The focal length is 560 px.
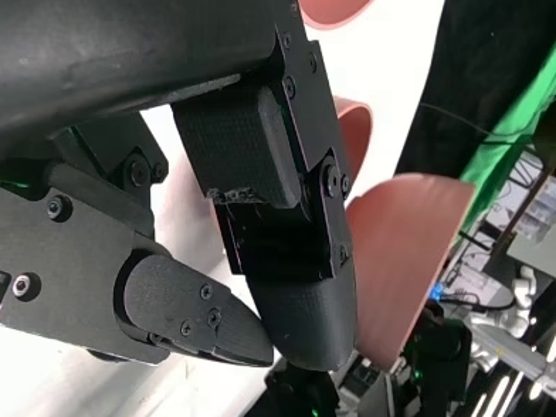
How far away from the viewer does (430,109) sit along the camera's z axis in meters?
1.010

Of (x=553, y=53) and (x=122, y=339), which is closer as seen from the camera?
(x=122, y=339)

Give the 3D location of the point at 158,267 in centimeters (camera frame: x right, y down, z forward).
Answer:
(-2.5, 1.2, 11.7)

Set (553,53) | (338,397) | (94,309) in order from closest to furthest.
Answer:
(94,309)
(338,397)
(553,53)

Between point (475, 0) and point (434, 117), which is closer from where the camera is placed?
point (475, 0)

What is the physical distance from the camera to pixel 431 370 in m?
0.267

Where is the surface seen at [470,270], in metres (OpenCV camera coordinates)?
(1.106, 0.355, 3.220)

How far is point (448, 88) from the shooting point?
96.3 cm

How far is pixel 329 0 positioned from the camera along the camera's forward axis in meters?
0.234

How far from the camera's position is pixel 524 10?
0.812 meters

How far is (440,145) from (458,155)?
38 millimetres

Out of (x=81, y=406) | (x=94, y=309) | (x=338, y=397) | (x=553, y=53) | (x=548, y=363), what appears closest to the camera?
(x=94, y=309)

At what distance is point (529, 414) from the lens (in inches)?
194.53

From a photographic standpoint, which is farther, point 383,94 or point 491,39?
point 491,39

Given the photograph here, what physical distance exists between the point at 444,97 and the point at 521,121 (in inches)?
5.31

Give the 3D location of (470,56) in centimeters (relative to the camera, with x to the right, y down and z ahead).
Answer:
(31.2, -24.8, 90.2)

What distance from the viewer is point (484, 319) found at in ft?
9.509

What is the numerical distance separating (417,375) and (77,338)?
0.204 m

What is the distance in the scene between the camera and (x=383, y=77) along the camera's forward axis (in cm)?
53.4

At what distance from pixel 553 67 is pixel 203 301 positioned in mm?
883

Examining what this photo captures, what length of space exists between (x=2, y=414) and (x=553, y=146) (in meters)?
1.044

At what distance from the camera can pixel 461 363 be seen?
0.266 m

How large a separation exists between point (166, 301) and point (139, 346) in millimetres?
11
